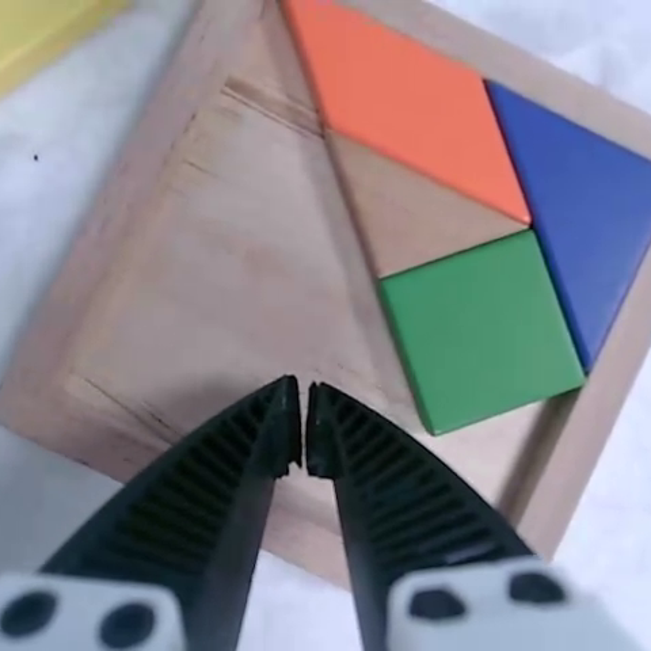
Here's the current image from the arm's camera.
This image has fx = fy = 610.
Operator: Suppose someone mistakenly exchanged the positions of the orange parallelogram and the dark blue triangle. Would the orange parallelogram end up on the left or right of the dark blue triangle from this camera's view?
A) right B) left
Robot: A)
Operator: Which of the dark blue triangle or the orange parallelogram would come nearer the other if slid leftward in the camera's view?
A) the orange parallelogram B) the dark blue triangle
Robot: B)
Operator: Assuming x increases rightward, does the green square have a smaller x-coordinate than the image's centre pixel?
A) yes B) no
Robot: B)
